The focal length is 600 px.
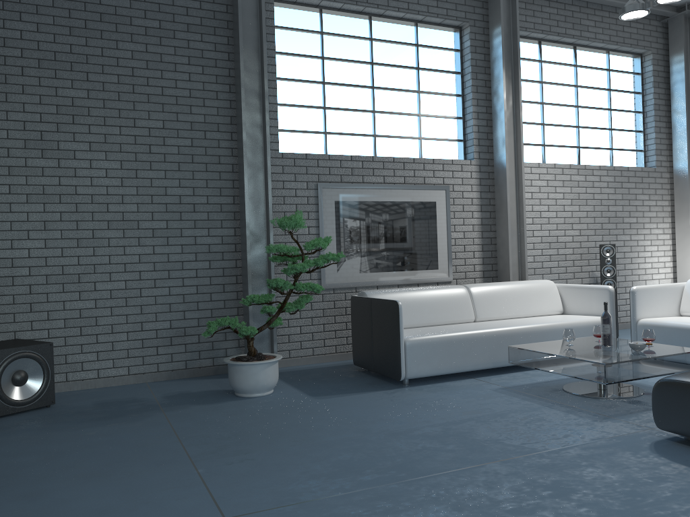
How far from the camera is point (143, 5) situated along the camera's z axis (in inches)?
200

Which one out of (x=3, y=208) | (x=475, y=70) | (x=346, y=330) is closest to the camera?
(x=3, y=208)

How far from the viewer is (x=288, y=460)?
296cm

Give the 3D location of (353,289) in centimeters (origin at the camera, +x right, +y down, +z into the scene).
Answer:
(8, 31, 585)

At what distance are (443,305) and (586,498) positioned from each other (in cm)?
300

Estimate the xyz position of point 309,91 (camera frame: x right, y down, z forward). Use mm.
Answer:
(-350, -1648, 5905)

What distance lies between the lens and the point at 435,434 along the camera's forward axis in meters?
3.31

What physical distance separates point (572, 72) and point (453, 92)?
5.86ft

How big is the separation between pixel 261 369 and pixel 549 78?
16.8ft

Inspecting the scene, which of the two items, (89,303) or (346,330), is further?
(346,330)

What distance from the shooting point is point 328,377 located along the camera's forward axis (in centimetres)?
500

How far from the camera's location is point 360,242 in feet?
19.3

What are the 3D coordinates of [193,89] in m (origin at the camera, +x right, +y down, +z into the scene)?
(-1.33, -1.48, 5.26)

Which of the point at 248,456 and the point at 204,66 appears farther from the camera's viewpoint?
the point at 204,66

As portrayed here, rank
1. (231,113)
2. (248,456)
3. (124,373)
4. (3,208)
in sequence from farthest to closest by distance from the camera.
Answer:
(231,113), (124,373), (3,208), (248,456)

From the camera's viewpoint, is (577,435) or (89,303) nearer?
(577,435)

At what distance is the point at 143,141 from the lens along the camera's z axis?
5.08 meters

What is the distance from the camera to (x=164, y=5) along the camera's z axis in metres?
5.16

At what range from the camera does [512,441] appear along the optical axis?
3.14m

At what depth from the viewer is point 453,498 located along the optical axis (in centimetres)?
244

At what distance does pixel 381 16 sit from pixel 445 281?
283cm

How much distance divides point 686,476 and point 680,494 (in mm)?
229

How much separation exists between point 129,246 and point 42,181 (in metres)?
0.83
